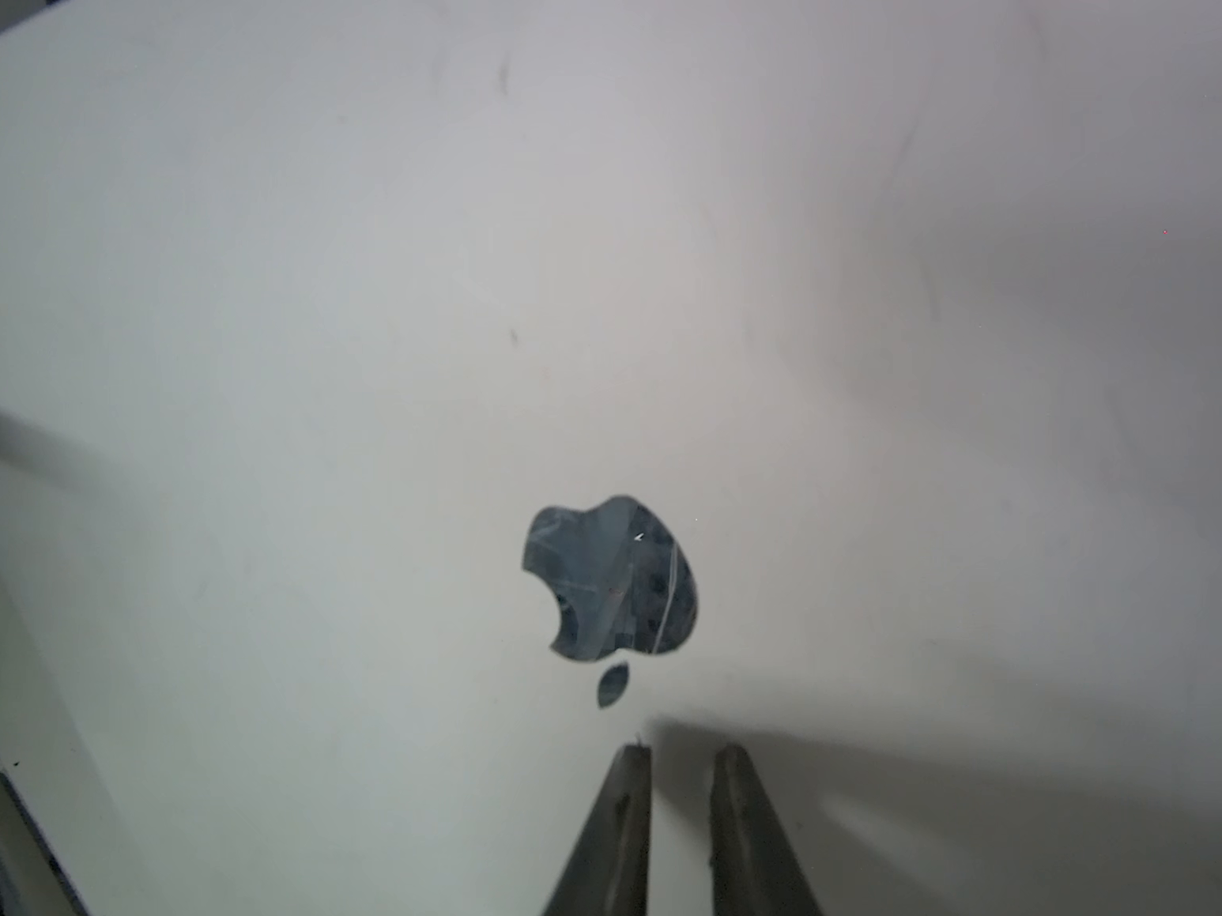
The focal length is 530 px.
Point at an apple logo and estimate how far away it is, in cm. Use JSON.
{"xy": [605, 555], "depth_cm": 10.4}
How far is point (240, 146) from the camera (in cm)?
12.2
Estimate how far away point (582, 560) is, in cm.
10.6
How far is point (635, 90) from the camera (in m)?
0.093
